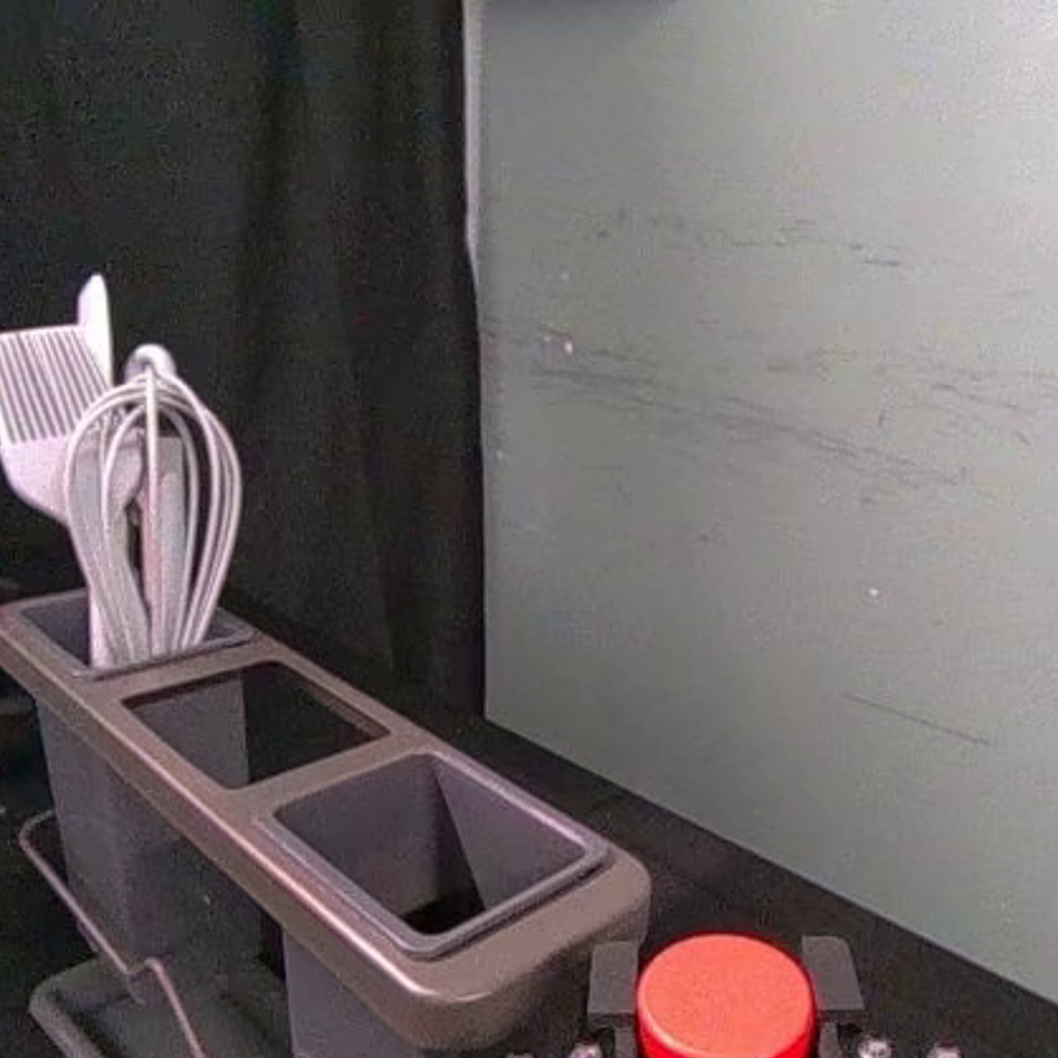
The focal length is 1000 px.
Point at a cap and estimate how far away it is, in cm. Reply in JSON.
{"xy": [722, 1023], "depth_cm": 13.7}
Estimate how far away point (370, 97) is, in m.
0.846
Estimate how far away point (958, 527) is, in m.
0.724
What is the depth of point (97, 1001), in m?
0.365
